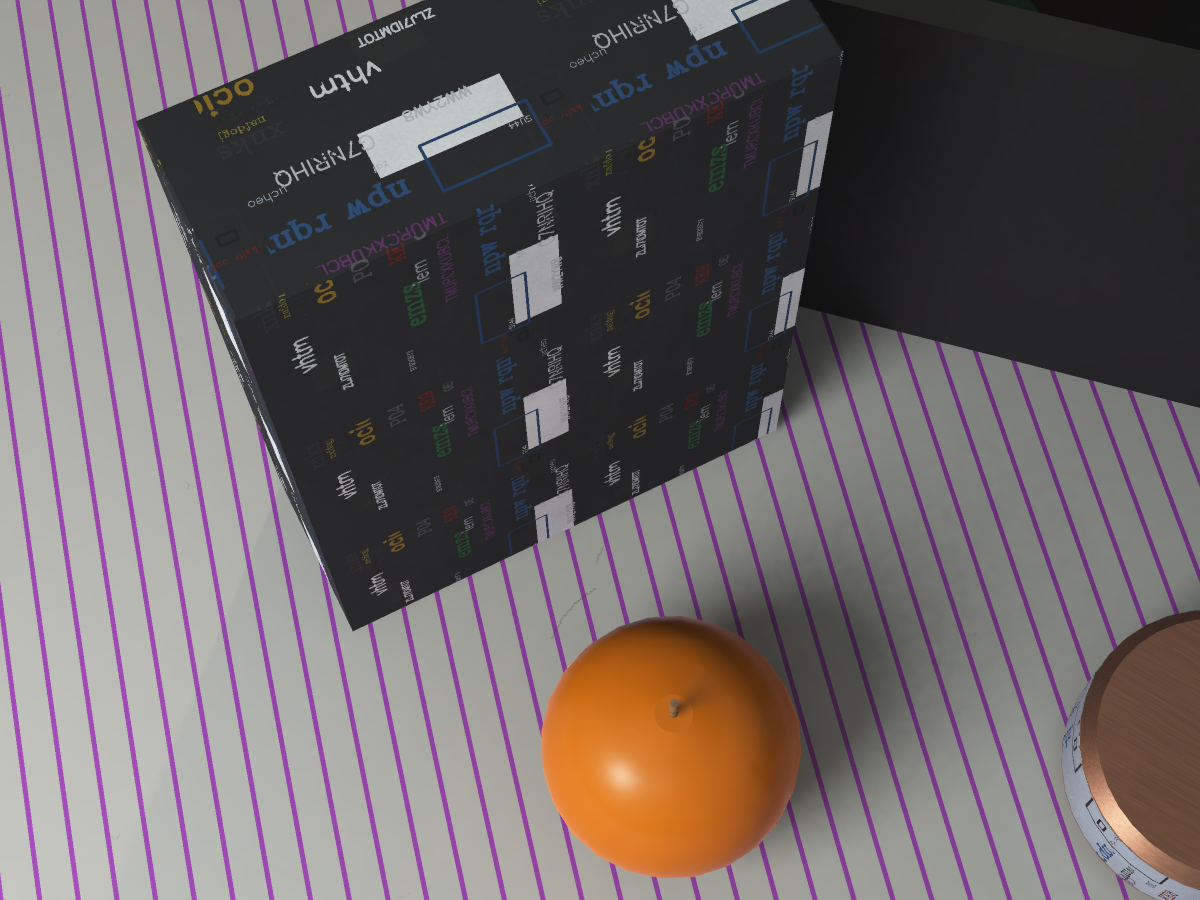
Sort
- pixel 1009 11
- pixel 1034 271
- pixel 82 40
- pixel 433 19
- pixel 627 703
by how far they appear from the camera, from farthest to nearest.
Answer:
1. pixel 82 40
2. pixel 1034 271
3. pixel 627 703
4. pixel 1009 11
5. pixel 433 19

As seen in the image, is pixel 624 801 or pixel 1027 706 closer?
pixel 624 801

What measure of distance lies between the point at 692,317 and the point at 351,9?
0.798 ft

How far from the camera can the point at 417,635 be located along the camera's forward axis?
640 mm

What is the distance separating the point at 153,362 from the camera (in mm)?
678

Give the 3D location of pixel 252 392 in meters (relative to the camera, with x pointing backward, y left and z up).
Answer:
(-0.532, 0.091, 0.015)

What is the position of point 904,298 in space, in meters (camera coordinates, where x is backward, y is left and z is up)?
(-0.659, -0.098, 0.049)

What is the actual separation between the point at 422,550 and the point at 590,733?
0.274 ft

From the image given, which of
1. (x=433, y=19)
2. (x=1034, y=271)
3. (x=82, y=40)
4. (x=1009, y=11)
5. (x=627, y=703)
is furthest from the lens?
(x=82, y=40)

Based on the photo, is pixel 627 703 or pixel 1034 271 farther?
pixel 1034 271

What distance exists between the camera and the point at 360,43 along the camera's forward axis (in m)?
0.47

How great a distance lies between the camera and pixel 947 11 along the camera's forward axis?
1.730 ft

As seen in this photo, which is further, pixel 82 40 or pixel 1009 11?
pixel 82 40

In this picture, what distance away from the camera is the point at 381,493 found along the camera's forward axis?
0.56 m

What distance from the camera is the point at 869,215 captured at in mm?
619

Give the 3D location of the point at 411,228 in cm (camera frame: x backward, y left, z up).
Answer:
(-44.9, 4.1, 4.9)

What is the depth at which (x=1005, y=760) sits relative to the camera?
0.62m

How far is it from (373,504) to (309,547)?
3.79 inches

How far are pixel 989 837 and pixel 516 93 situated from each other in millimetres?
283

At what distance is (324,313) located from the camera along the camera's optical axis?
457 millimetres

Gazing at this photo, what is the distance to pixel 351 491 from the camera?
54.8cm

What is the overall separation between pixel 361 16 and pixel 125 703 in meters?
0.26

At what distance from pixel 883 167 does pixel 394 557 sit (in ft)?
0.60
